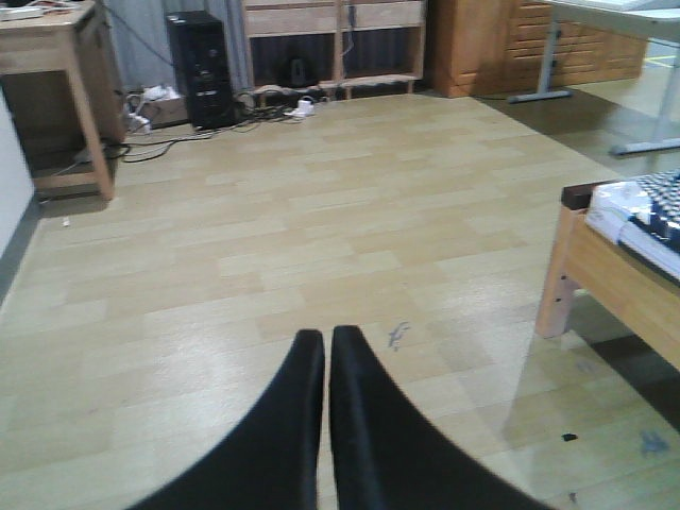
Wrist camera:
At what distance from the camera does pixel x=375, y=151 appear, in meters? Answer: 2.796m
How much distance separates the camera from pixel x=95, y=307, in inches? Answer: 65.8in
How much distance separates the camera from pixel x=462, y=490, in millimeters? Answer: 70mm
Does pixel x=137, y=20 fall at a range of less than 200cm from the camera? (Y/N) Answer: N
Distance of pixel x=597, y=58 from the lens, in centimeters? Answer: 319.3cm
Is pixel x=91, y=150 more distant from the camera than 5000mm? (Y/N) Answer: N
